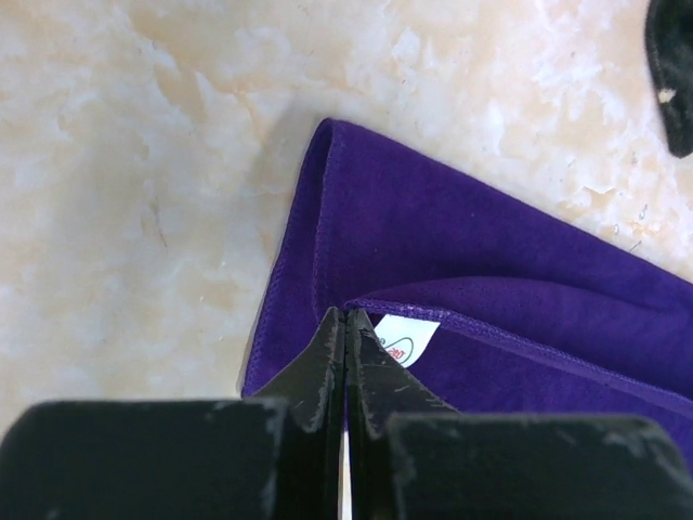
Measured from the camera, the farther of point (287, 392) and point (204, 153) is point (204, 153).
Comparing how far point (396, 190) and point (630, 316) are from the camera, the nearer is point (396, 190).
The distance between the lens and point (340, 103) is 23 centimeters.
